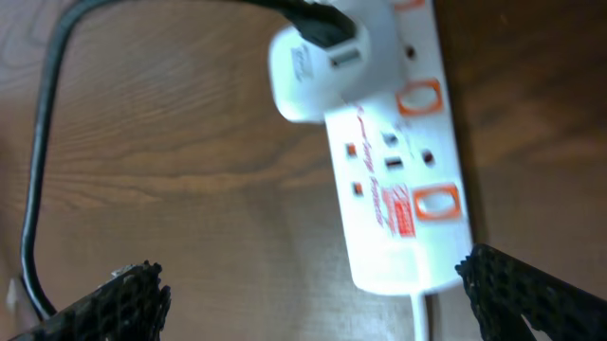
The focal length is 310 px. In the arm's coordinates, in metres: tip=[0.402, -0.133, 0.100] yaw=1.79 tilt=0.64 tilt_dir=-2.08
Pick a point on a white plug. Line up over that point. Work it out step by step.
White plug: pixel (323, 79)
Going straight down, the gripper lands at: (376, 230)
Offset right in the picture ~ -0.015 m
Offset up in the picture ~ 0.076 m
Picture right, in the arm's axes = (cos(yaw), sin(yaw)) = (cos(1.79), sin(1.79)) = (-0.217, 0.976)
Picture up, in the arm's axes = (-sin(yaw), cos(yaw)) = (-0.976, -0.217)
Move = offset right * picture right + offset up * picture up = -0.015 * (-0.217, 0.976) + 0.076 * (-0.976, -0.217) = (-0.071, -0.031) m
New position = tip + move = (0.402, -0.133) + (-0.071, -0.031) = (0.331, -0.164) m
Distance to move = sqrt((-0.071)**2 + (-0.031)**2) = 0.077 m
Lined up before the move (within 0.02 m)? 0.077 >= 0.02, so no
